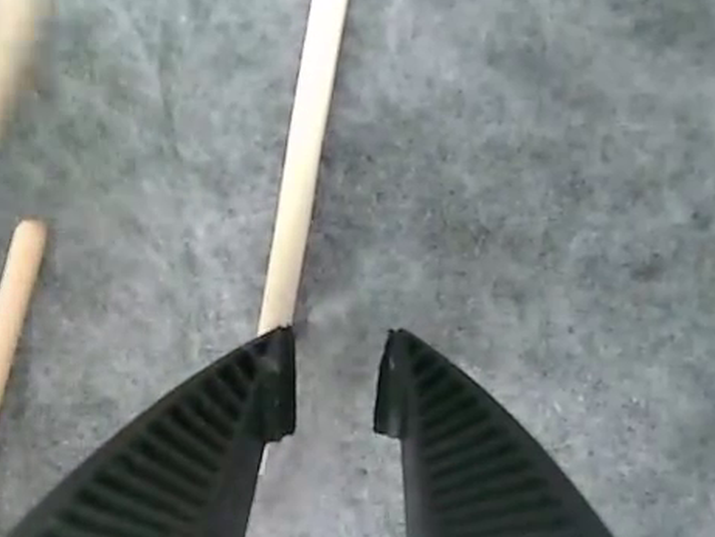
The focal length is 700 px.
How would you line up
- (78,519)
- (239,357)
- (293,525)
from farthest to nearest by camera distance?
(293,525)
(239,357)
(78,519)

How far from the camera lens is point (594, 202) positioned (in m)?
0.123

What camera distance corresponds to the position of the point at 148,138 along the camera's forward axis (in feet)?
0.413

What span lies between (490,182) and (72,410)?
0.093m

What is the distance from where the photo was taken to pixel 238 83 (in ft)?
0.402

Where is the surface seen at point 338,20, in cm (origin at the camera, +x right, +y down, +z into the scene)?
(-0.3, -4.2, 11.7)

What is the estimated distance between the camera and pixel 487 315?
130mm

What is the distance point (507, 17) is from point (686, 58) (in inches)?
1.16

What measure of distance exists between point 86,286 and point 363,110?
6.3 centimetres

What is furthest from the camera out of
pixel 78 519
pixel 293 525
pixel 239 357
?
pixel 293 525

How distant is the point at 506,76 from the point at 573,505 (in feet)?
0.223

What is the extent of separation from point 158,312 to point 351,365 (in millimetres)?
38

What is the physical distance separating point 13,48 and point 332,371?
0.083 m

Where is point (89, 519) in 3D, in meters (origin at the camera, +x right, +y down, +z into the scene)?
(-0.032, 0.030, 0.084)

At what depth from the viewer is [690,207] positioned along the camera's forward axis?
12.2 centimetres

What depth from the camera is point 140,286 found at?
5.24 inches

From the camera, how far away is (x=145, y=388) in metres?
0.138

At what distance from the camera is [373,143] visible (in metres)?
0.124

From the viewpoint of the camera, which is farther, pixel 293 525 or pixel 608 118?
pixel 293 525

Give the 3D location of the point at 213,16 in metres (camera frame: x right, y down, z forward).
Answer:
(-0.025, -0.044, 0.120)

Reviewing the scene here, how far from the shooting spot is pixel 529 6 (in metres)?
0.116

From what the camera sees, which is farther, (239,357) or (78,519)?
(239,357)
